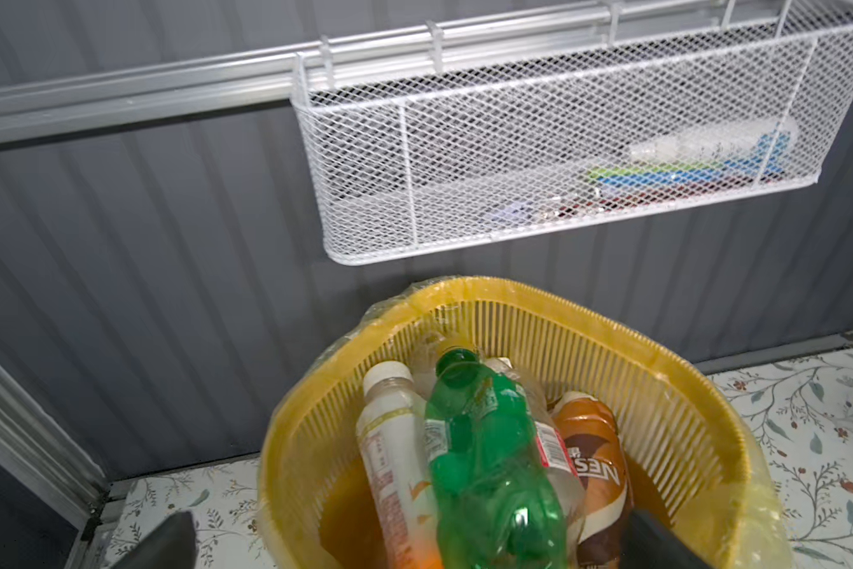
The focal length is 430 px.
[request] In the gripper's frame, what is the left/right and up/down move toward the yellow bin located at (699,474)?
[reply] 18.8 centimeters to the right, 13.1 centimeters down
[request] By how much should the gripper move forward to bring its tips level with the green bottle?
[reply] 7.7 centimeters
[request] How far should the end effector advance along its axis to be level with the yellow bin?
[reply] 13.0 centimeters
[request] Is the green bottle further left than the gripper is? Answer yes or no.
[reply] no
